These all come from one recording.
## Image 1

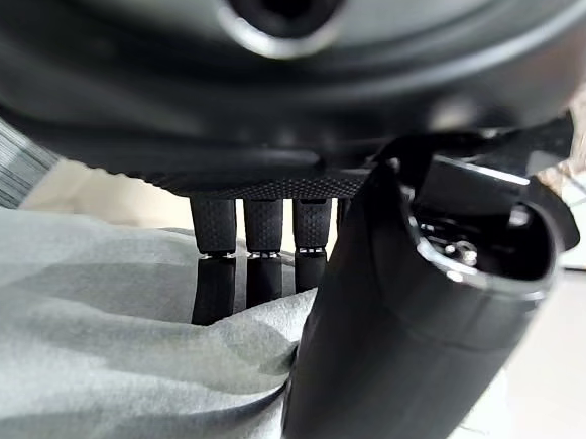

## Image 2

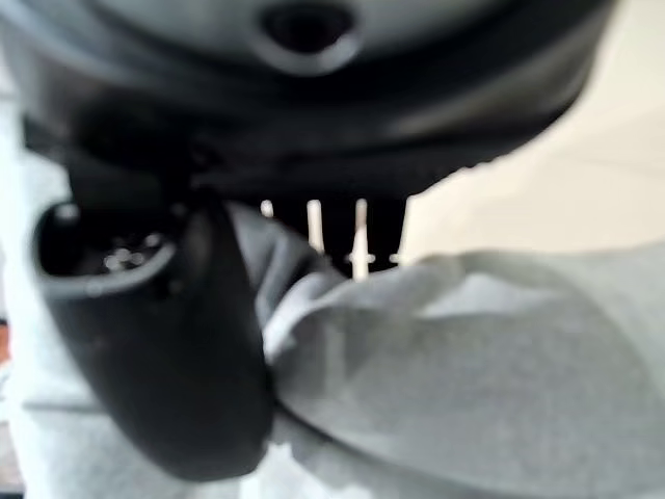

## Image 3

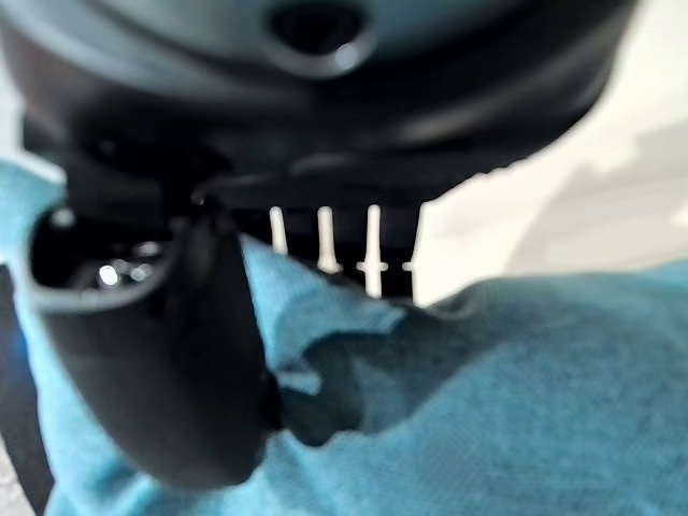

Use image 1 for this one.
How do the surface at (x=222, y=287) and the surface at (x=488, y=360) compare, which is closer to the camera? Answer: the surface at (x=488, y=360)
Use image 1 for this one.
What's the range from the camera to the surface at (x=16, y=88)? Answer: 2.1 in
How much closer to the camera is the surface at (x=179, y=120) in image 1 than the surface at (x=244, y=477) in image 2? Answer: 1.7 in
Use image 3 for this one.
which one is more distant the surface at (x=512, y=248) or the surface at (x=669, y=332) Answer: the surface at (x=512, y=248)
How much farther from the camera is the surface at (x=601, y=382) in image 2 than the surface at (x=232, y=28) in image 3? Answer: 1.7 in
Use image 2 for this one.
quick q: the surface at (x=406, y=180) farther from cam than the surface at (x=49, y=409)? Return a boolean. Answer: false
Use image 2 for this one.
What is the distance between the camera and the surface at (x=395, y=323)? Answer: 3.9 in
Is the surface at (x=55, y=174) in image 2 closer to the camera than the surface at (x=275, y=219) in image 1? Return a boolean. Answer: true
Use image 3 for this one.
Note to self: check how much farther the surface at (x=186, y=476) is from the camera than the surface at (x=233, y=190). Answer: 1.1 in
